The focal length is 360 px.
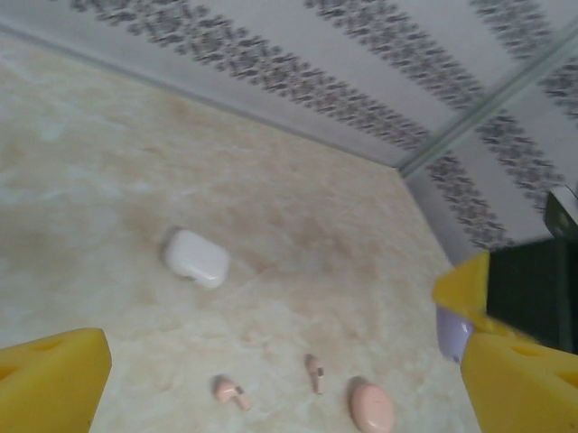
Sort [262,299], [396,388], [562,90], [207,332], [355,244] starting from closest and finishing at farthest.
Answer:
1. [207,332]
2. [262,299]
3. [396,388]
4. [355,244]
5. [562,90]

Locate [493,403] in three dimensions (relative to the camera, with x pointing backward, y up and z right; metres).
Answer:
(-0.077, -0.040, 0.046)

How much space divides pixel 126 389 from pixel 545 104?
0.83 m

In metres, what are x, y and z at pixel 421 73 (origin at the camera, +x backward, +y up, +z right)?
(-0.636, 0.263, 0.249)

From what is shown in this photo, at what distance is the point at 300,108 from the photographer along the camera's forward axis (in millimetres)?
617

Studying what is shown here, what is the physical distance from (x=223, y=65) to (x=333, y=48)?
16.9cm

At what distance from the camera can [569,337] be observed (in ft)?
0.51

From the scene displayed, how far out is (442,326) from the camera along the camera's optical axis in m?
0.21

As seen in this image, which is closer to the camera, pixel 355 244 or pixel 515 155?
pixel 355 244

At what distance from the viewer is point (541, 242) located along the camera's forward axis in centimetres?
17.9

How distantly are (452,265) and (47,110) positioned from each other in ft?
2.33

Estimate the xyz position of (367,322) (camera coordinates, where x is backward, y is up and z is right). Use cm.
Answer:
(-45.0, -13.1, 10.7)

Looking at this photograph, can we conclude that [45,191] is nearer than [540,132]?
Yes

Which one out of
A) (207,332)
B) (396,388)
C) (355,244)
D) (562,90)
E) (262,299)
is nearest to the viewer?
(207,332)

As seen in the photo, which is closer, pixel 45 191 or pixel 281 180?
pixel 45 191

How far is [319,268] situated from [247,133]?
0.736ft

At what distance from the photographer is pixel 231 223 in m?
0.40

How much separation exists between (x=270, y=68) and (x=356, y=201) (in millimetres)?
258

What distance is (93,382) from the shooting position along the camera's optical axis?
0.290ft

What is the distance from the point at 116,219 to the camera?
0.31 m

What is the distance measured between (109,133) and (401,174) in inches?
27.39

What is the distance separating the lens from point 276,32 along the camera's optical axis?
0.48m

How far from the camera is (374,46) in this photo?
55.5 cm
